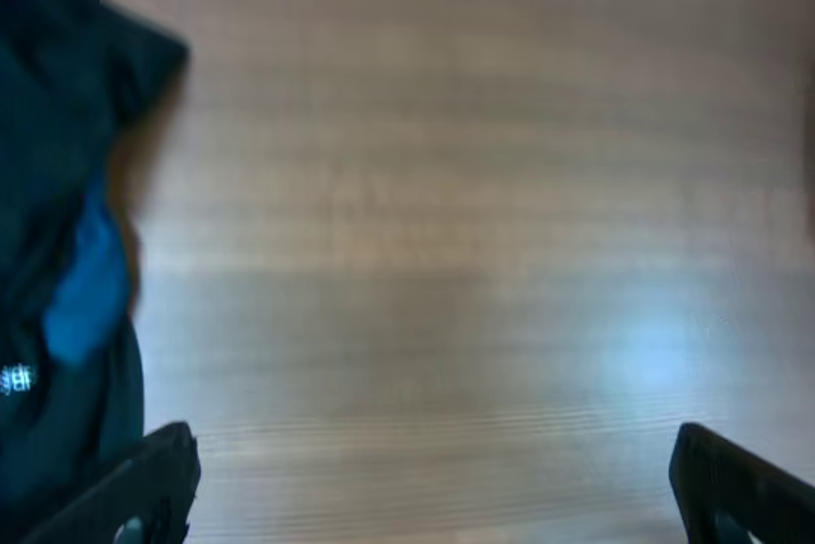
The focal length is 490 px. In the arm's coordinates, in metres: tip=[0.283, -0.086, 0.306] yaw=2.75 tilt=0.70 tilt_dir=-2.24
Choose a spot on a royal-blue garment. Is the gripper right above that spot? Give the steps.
Royal-blue garment: at (91, 299)
Going straight down, the gripper lands at: (347, 393)
Offset right in the image ≈ -0.185 m
Offset up in the image ≈ 0.064 m
Image right, in the arm's axes = (cos(yaw), sin(yaw)) = (cos(2.75), sin(2.75)) = (-0.924, 0.382)
Image up, in the arm's axes = (-sin(yaw), cos(yaw)) = (-0.382, -0.924)
Move = offset right * image right + offset up * image up = -0.185 * (-0.924, 0.382) + 0.064 * (-0.382, -0.924) = (0.146, -0.130) m
Target = tip + move = (0.283, -0.086) + (0.146, -0.130) = (0.429, -0.216) m
Distance to move = sqrt(0.146^2 + (-0.130)^2) = 0.195 m
Lined up (within 0.02 m)? 0.195 >= 0.02, so no
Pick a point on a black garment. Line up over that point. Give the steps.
Black garment: at (64, 68)
Going straight down, the gripper lands at: (347, 393)
Offset right in the image ≈ -0.206 m
Offset up in the image ≈ 0.217 m
Image right, in the arm's axes = (cos(yaw), sin(yaw)) = (cos(2.75), sin(2.75)) = (-0.924, 0.382)
Image up, in the arm's axes = (-sin(yaw), cos(yaw)) = (-0.382, -0.924)
Move = offset right * image right + offset up * image up = -0.206 * (-0.924, 0.382) + 0.217 * (-0.382, -0.924) = (0.107, -0.279) m
Target = tip + move = (0.283, -0.086) + (0.107, -0.279) = (0.390, -0.365) m
Distance to move = sqrt(0.107^2 + (-0.279)^2) = 0.299 m
Lined up before the move (within 0.02 m)? 0.299 >= 0.02, so no
